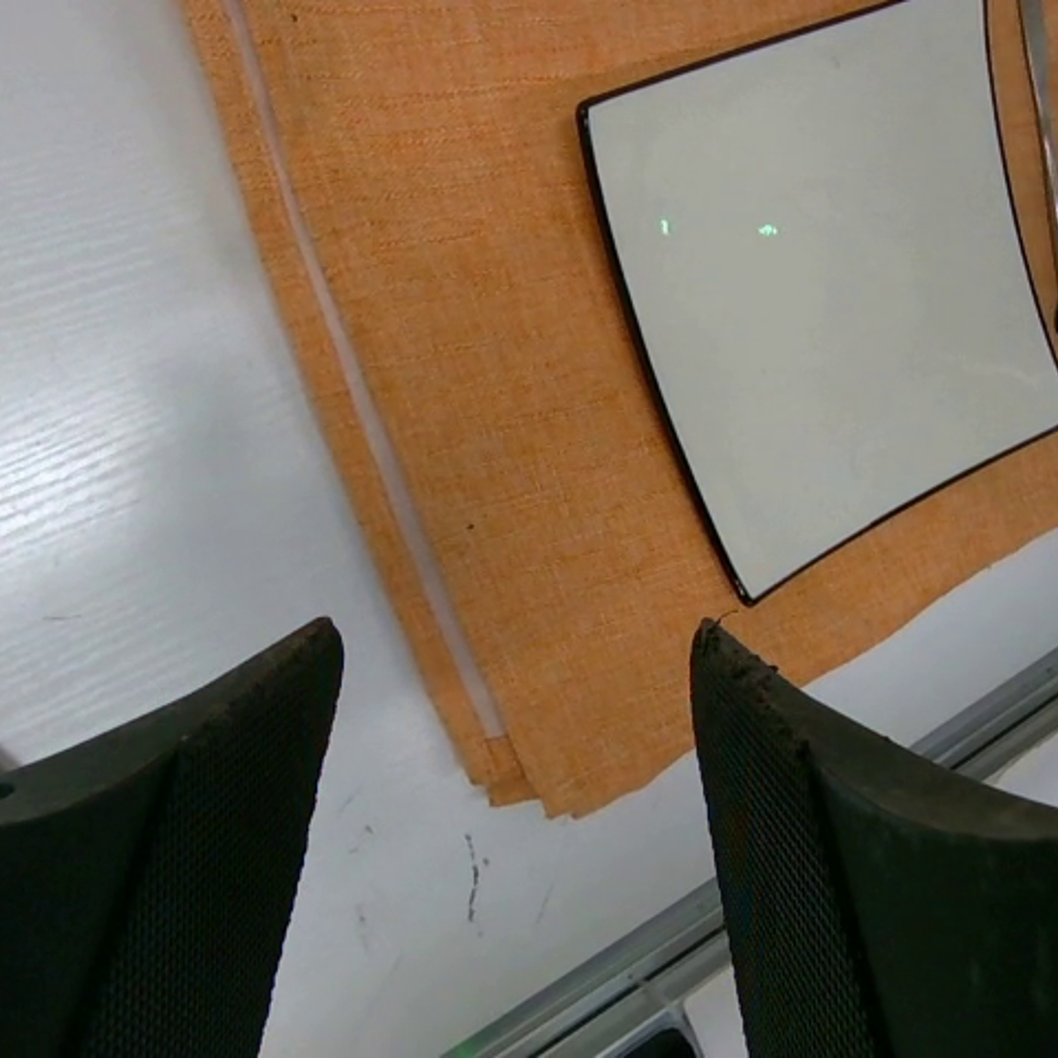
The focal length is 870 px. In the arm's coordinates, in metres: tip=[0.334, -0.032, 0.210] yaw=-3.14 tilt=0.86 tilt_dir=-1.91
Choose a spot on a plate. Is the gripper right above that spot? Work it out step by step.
Plate: pixel (832, 265)
Spot straight below the gripper: (346, 537)
Offset right in the picture ≈ 0.209 m
Offset up in the picture ≈ 0.117 m
Picture right, in the arm's axes = (cos(yaw), sin(yaw)) = (cos(-3.14), sin(-3.14)) = (-1.000, -0.002)
Picture up, in the arm's axes = (-sin(yaw), cos(yaw)) = (0.002, -1.000)
Move = offset right * picture right + offset up * picture up = 0.209 * (-1.000, -0.002) + 0.117 * (0.002, -1.000) = (-0.209, -0.117) m
New position = tip + move = (0.334, -0.032) + (-0.209, -0.117) = (0.125, -0.149) m
Length of the move = sqrt((-0.209)^2 + (-0.117)^2) = 0.240 m
Lined up (within 0.02 m)? 0.240 >= 0.02, so no
